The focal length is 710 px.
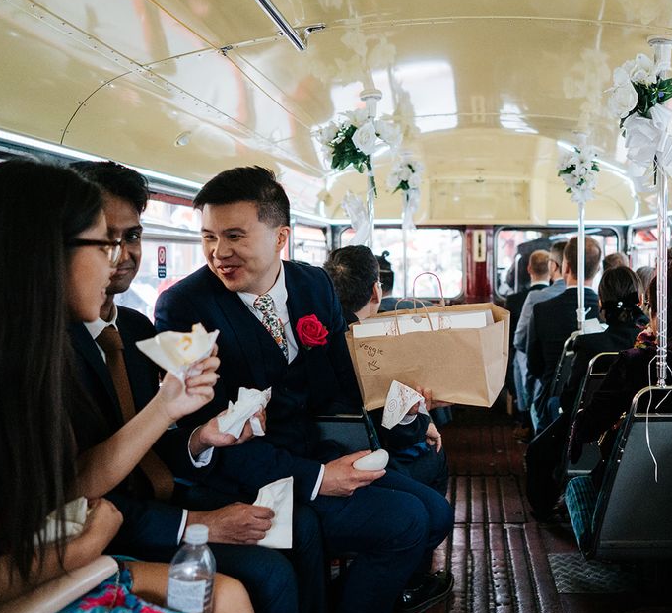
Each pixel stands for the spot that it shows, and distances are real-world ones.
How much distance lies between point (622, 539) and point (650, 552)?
120mm

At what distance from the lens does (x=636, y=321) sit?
4105 millimetres

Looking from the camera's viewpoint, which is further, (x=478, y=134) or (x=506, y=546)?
(x=478, y=134)

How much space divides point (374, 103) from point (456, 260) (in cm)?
402

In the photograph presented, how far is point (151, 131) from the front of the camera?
4.13m

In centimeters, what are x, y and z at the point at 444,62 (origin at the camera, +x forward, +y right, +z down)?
(463, 71, -159)

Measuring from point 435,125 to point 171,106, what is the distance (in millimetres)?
2981

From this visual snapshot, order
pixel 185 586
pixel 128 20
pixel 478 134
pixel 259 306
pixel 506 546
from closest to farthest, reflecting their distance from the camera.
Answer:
pixel 185 586 → pixel 259 306 → pixel 128 20 → pixel 506 546 → pixel 478 134

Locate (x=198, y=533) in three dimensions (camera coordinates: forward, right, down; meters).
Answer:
(1.71, -0.33, 0.54)

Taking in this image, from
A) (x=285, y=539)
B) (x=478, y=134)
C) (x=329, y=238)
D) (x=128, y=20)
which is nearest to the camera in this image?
(x=285, y=539)

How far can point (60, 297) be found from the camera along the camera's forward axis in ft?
5.03

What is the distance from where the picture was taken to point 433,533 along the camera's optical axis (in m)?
2.72

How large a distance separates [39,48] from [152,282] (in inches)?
63.3

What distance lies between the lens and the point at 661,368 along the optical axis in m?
2.70

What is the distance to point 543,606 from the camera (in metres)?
3.12

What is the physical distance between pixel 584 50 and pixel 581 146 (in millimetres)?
2078

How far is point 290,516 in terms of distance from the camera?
2.15m

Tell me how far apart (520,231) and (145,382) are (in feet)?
23.3

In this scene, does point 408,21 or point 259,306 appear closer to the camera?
point 259,306

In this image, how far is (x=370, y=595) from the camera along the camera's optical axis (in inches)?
96.4

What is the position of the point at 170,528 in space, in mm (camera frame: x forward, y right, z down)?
(2012, -461, 620)

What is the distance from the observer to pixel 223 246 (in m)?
2.52

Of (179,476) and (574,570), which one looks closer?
(179,476)
